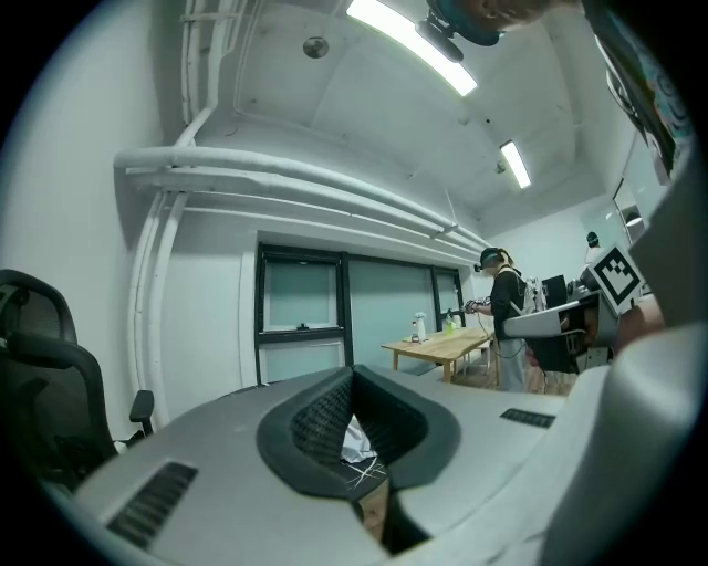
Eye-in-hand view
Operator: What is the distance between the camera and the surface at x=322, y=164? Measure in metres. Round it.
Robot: approx. 1.6 m
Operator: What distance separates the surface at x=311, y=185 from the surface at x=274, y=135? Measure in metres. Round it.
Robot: approx. 1.0 m
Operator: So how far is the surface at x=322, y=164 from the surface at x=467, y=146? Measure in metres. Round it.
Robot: approx. 2.1 m
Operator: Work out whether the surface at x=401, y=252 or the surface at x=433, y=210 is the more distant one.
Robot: the surface at x=433, y=210
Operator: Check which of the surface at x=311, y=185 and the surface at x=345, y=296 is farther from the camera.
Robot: the surface at x=345, y=296
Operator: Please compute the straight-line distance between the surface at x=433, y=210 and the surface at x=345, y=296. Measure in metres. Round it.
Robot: approx. 2.1 m
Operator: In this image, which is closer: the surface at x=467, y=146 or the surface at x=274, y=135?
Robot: the surface at x=274, y=135
